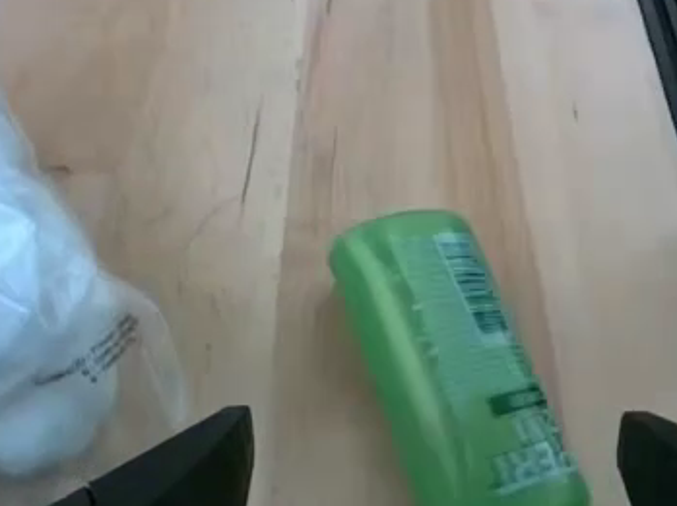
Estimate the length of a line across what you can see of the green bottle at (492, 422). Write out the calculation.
Physical size ≈ 3.4 cm
Edges: (400, 455), (548, 403)
Size in the image = √((548 − 400)² + (455 − 403)²) = 157 px
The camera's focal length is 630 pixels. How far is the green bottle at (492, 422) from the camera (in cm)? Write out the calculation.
Depth = focal length × physical size ÷ size in the image = 630 × 3.4 ÷ 157 = 13.6 cm
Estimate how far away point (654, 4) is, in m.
0.273
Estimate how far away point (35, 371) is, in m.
0.111
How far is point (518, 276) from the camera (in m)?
0.183
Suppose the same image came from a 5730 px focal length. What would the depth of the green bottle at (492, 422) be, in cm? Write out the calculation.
Depth = focal length × physical size ÷ size in the image = 5730 × 3.4 ÷ 157 = 124.1 cm
